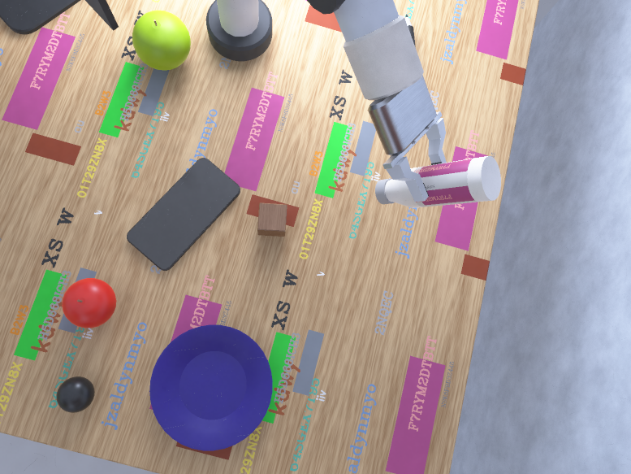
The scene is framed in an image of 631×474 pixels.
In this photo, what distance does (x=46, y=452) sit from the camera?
1.231m

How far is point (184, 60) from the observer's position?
0.712m

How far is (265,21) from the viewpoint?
28.48 inches

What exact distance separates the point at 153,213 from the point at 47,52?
28.8cm

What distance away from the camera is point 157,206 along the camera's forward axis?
683 millimetres

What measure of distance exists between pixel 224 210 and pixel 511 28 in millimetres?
538

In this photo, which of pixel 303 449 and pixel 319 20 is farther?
pixel 319 20

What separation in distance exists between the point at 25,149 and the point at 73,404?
352 millimetres

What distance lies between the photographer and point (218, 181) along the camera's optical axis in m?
0.698

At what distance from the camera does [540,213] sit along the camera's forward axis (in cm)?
113.7

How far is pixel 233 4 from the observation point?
646mm

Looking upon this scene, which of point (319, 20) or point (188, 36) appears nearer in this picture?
point (188, 36)

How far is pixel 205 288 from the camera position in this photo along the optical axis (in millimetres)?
676

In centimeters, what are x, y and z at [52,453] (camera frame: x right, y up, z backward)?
(-65.0, -53.4, -123.2)

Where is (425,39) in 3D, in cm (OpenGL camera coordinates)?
(17.2, 30.7, -78.2)

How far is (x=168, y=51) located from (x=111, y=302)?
1.118ft
